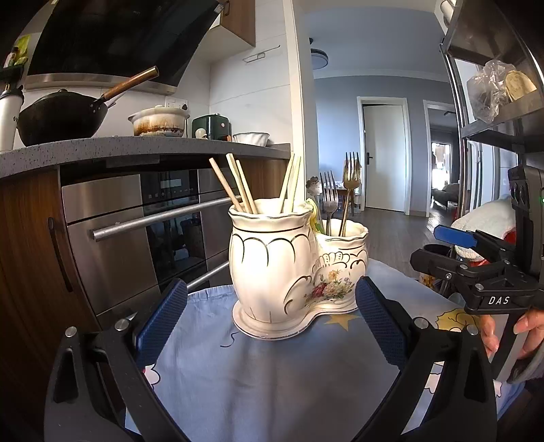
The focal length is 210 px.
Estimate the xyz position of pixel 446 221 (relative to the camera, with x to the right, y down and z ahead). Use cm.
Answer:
(302.3, -2.8, 261.4)

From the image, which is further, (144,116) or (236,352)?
(144,116)

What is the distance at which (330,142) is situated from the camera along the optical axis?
3.45 m

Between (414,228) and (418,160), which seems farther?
(418,160)

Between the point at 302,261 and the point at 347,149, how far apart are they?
3.67 meters

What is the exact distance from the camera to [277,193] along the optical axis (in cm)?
107.1

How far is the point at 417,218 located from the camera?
9.192 ft

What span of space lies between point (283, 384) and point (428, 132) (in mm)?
3974

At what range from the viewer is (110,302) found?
357 mm

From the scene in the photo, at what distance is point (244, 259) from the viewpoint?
18.9 centimetres

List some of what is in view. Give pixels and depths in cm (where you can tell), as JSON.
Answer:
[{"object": "utensil holder", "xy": [292, 272], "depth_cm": 18.6}, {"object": "oven", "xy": [135, 231]}, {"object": "blue cloth", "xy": [272, 380], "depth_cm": 15.9}, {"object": "counter", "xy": [101, 146], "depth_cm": 29.5}]

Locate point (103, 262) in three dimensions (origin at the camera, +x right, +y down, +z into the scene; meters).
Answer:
(-0.363, 0.086, 0.347)

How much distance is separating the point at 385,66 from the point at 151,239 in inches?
159.71

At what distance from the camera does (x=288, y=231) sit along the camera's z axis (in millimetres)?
183

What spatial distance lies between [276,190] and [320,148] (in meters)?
2.90

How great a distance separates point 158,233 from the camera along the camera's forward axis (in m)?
0.48

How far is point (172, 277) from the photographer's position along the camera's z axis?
0.53 meters

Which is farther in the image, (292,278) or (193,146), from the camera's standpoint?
(193,146)
